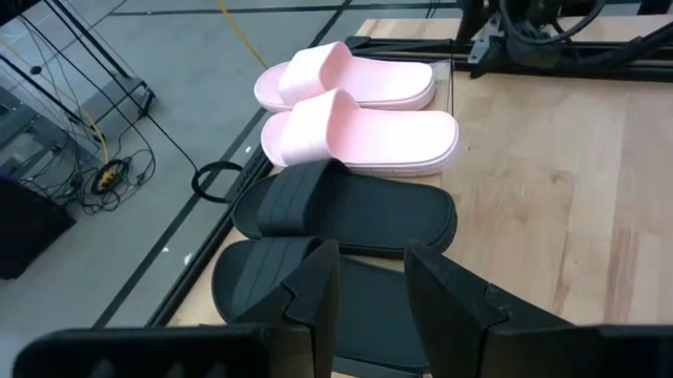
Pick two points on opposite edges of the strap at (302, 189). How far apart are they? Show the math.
Real size ≈ 9.0 cm
Endpoints: (275, 236), (319, 160)
Apparent size = √((319 - 275)² + (236 - 160)²) = 88 px
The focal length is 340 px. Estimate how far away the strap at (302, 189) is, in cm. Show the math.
Depth = focal length × real size / apparent size = 340 × 9.0 / 88 = 34.8 cm
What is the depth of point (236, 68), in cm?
256.9
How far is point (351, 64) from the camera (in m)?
0.478
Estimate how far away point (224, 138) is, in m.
2.149
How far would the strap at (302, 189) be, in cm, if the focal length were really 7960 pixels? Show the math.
Depth = focal length × real size / apparent size = 7960 × 9.0 / 88 = 814.1 cm
